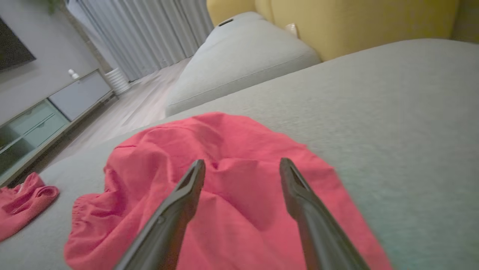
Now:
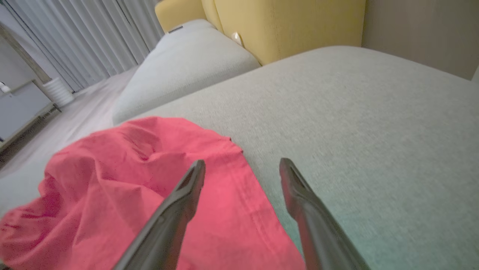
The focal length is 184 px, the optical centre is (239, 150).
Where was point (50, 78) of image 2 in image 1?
[111, 68]
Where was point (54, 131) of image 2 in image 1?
[112, 115]
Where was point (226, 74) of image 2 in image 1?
[281, 69]
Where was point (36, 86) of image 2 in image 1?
[99, 75]
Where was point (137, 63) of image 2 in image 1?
[186, 56]
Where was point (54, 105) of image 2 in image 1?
[113, 92]
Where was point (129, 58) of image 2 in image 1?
[179, 51]
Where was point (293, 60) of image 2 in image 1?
[373, 54]
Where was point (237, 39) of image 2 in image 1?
[293, 30]
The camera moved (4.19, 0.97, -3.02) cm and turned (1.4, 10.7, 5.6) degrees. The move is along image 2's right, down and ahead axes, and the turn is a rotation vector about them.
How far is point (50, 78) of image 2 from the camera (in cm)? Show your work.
Same point in image 1: (111, 68)
Lens distortion: too large to triangulate
Depth ≈ 266.3 cm
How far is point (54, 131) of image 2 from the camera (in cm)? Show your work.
Same point in image 1: (112, 115)
Lens distortion: too large to triangulate
Depth ≈ 192.2 cm
